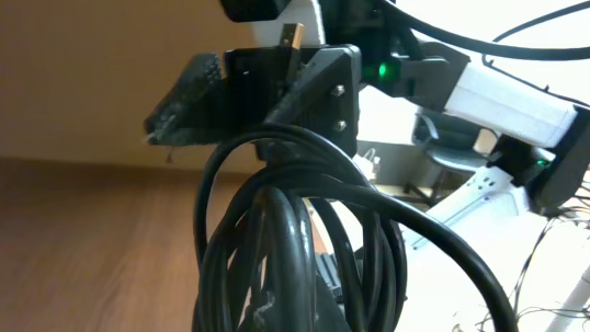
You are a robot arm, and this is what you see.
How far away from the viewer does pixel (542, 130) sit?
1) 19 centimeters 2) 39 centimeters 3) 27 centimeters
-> 2
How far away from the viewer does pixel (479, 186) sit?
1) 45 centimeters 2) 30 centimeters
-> 1
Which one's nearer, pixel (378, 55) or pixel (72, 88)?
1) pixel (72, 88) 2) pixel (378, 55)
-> 2
